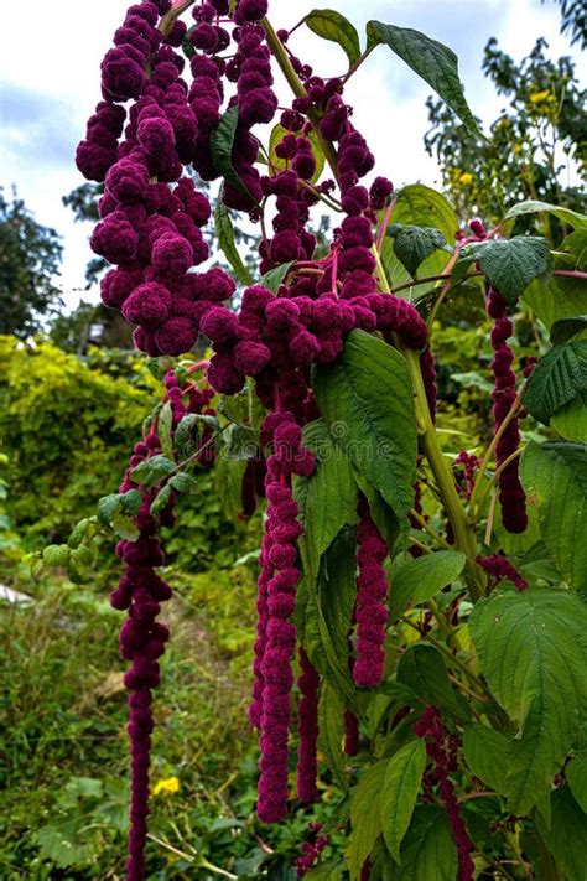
What does the drooping flower tassel at (502,412) measure lengthwise? Reply in plain English. Answer: In the real world, the longest dimension of the drooping flower tassel at (502,412) is about 19.2 centimetres.
Which is the closer of the two, the green leaf at (372,415) or the thick stalk at (415,366)? Reply in plain English. Answer: Looking at the green leaf at (372,415) and the thick stalk at (415,366), the camera sits closer to the green leaf.
